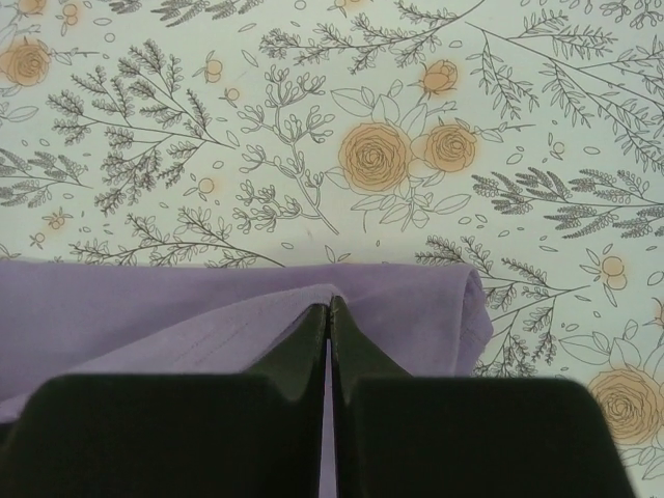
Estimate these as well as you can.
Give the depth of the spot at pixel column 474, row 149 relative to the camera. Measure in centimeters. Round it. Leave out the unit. 22
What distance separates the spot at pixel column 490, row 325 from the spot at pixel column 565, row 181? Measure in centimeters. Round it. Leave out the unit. 9
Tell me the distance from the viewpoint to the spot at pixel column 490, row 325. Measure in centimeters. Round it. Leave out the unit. 21
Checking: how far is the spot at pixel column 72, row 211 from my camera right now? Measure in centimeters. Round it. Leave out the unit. 24
